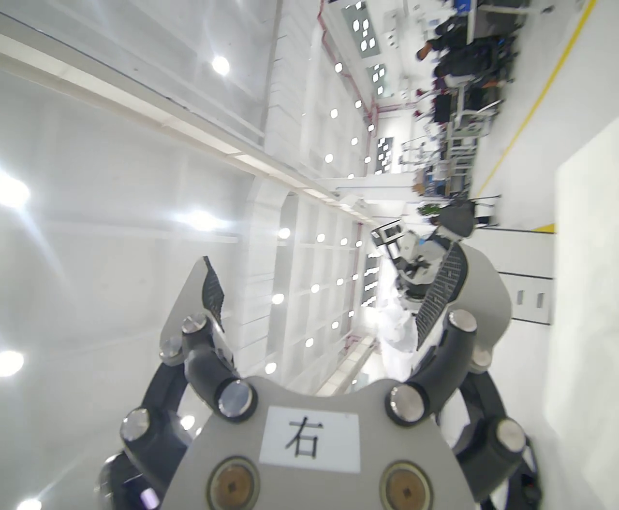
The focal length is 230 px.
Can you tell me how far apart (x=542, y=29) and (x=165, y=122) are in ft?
14.39

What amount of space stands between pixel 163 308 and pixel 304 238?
3265 mm

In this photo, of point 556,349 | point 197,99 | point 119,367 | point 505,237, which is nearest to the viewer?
point 556,349

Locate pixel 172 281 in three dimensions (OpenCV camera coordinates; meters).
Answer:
(-2.206, 0.601, 3.492)

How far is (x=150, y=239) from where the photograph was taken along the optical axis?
3.27 metres

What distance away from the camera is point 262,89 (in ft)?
15.32

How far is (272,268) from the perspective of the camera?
474.6 cm

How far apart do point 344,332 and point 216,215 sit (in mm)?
5527

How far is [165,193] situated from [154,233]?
0.61 m

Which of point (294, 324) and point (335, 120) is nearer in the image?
point (294, 324)

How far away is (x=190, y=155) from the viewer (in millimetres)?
3535

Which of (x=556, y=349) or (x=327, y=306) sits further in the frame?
(x=327, y=306)

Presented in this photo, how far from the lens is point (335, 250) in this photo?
22.188ft

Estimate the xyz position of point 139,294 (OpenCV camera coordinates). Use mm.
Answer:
(-2581, 760, 3230)

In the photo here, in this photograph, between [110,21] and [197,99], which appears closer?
[110,21]

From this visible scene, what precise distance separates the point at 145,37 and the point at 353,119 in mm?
5667

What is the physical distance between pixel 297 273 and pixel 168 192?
3.05m

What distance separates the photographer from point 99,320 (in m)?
2.87

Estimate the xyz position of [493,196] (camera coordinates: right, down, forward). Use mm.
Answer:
(3027, -780, 3820)

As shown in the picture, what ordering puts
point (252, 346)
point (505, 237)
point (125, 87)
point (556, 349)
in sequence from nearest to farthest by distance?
point (556, 349)
point (505, 237)
point (125, 87)
point (252, 346)

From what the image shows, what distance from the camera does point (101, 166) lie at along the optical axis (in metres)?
2.70

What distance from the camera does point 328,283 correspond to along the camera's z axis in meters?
6.55

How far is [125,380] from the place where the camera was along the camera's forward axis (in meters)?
3.18
